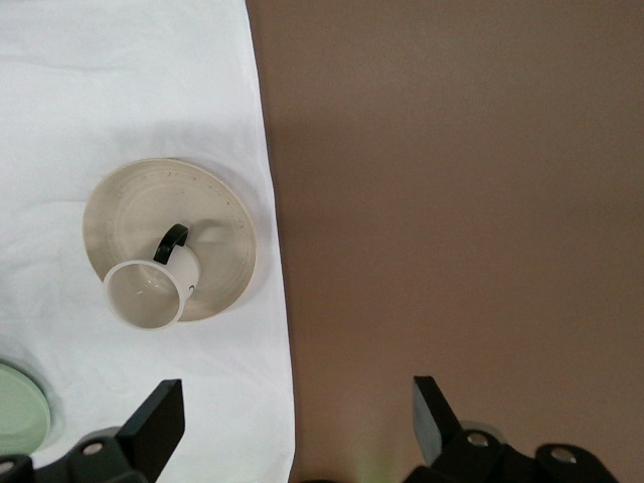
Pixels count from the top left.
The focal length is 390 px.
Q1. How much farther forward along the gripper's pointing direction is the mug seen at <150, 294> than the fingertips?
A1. 15 in

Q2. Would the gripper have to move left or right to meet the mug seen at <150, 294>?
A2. left

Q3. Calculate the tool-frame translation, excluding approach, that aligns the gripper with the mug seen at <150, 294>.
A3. left: 9 in and down: 2 in

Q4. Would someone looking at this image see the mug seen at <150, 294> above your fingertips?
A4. yes

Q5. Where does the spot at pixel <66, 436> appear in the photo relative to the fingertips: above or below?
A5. below

